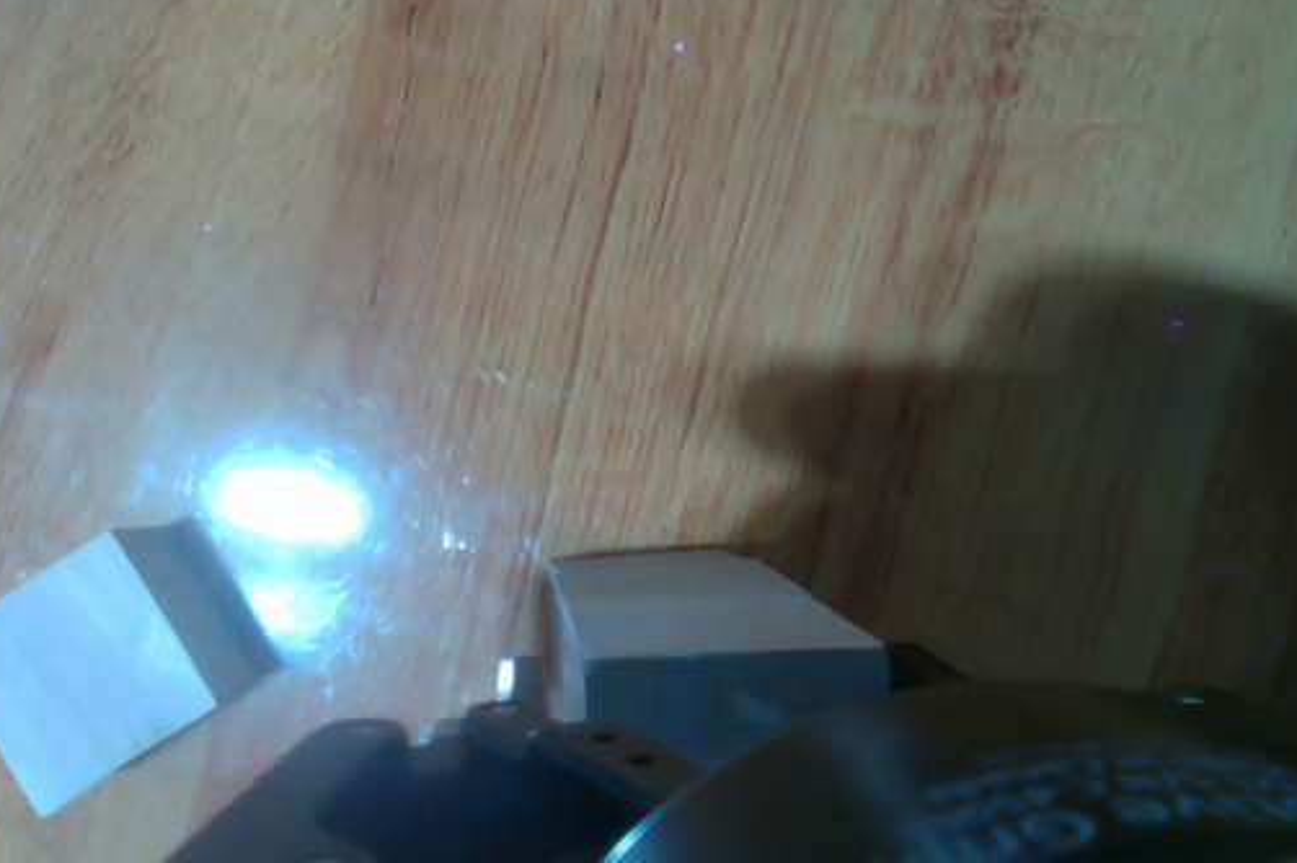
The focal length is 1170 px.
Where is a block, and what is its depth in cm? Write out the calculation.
Pixel: (120, 644)
Opposite edges: (54, 566), (161, 736)
Size in pixels = √((161 - 54)² + (736 - 566)²) = 201 px
Physical size ≈ 4.8 cm
Distance from the camera = focal length · physical size / size in pixels = 1170 · 4.8 / 201 = 27.9 cm
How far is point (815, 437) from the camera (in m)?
0.338
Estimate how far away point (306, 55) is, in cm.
34.1
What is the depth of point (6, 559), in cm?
33.0
